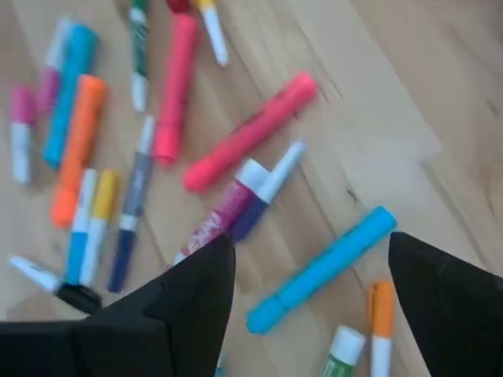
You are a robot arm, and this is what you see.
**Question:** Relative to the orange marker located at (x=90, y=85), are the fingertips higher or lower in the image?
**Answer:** lower

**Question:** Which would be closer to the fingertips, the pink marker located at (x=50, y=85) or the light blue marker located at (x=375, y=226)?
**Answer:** the light blue marker

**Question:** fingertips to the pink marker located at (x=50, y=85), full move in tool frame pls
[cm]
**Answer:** left by 20.3 cm / up by 3.0 cm / forward by 20.7 cm

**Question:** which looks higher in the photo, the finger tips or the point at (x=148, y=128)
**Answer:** the point at (x=148, y=128)

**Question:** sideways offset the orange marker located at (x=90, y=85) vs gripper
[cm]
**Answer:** left by 16.2 cm

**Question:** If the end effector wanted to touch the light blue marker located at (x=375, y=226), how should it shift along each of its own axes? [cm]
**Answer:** right by 5.3 cm / down by 5.2 cm / forward by 11.0 cm

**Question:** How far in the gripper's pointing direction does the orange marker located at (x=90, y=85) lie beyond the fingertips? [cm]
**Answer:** 19.4 cm

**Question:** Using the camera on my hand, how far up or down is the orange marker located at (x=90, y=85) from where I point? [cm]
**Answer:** up by 3.1 cm

